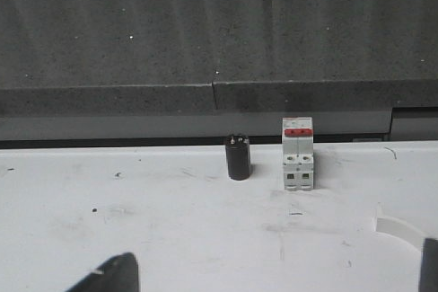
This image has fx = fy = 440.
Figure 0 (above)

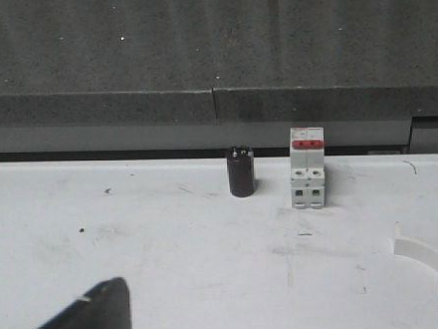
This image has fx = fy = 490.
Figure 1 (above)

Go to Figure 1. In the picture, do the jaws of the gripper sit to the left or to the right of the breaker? left
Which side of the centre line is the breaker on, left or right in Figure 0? right
